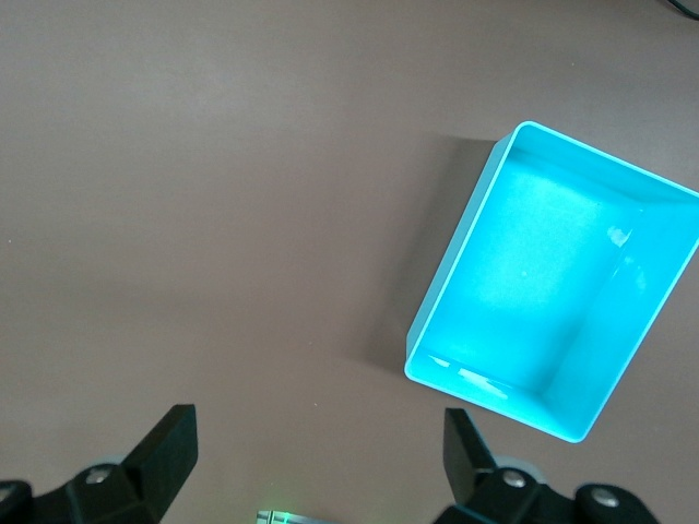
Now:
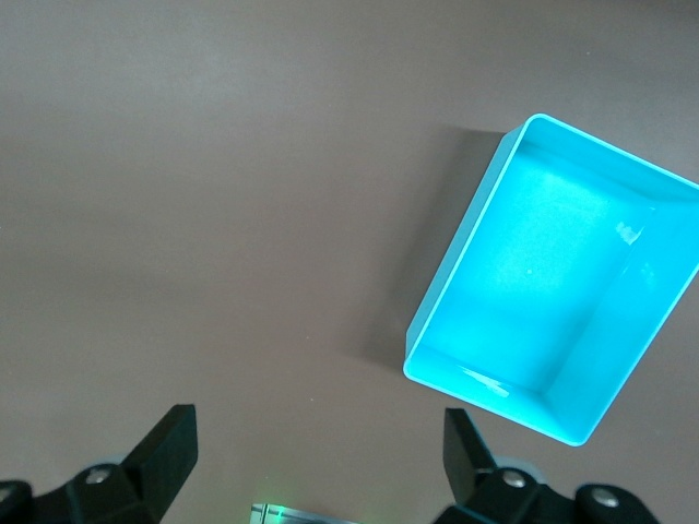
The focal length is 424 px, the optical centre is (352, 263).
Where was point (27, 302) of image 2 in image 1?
[35, 314]
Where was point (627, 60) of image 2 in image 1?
[610, 70]
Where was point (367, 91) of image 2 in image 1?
[363, 103]
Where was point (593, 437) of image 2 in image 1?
[591, 434]
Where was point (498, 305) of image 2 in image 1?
[495, 307]
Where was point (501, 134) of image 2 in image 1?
[493, 142]
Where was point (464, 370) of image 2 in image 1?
[464, 371]
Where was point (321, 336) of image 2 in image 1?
[323, 342]
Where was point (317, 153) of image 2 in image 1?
[316, 164]
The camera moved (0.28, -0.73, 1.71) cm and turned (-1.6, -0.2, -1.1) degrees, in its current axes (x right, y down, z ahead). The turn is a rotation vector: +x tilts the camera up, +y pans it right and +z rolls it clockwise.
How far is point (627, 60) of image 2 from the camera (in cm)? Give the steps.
In image 1: (610, 70)
Lens distortion: small
Corrected for the turn = (610, 70) rotated by (1.6, 0.2, 1.1) degrees = (619, 60)
Parallax in x = 619 − 627 = -8 px, too small to triangulate
Estimated depth ≈ 50.1 cm
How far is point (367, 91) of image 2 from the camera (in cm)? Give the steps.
In image 1: (363, 103)
Lens distortion: small
Corrected for the turn = (363, 103) rotated by (1.6, 0.2, 1.1) degrees = (368, 90)
Parallax in x = 368 − 367 = 1 px, too small to triangulate
Estimated depth ≈ 52.1 cm
